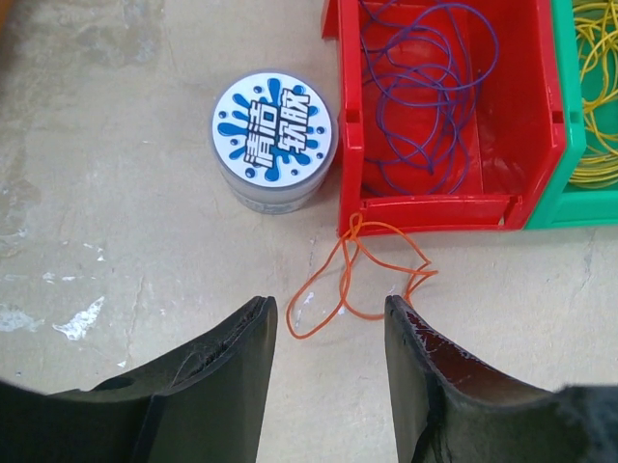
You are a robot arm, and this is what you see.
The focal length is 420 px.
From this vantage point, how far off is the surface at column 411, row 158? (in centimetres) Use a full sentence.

The camera sees the surface at column 411, row 158 at a depth of 28.0 centimeters.

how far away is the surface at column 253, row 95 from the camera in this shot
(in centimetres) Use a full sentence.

Seen from the camera, the surface at column 253, row 95 lies at a depth of 20.8 centimeters.

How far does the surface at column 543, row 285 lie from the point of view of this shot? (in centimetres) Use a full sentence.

Seen from the camera, the surface at column 543, row 285 lies at a depth of 28.2 centimeters.

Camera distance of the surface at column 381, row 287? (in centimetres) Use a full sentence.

The distance between the lens and the surface at column 381, row 287 is 27.3 centimeters.

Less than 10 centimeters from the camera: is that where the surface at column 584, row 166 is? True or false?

False.

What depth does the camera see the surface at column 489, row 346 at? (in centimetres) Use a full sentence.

The estimated depth of the surface at column 489, row 346 from the camera is 27.4 centimeters.

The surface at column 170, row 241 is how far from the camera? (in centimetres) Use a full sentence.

The distance between the lens and the surface at column 170, row 241 is 26.7 centimeters.

